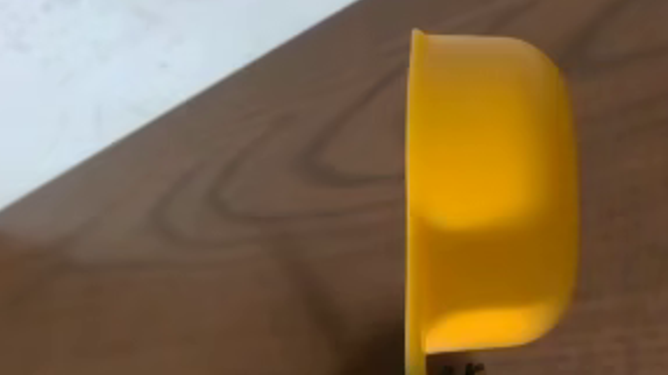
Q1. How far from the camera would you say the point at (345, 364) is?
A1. around 42.4 centimeters

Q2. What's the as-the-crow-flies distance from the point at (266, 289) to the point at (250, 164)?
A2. around 10.2 centimeters

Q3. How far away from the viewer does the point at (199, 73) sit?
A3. around 60.8 centimeters

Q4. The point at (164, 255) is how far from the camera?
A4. around 62.2 centimeters

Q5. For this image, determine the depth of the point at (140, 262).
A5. around 64.7 centimeters

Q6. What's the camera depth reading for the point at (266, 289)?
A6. around 50.1 centimeters

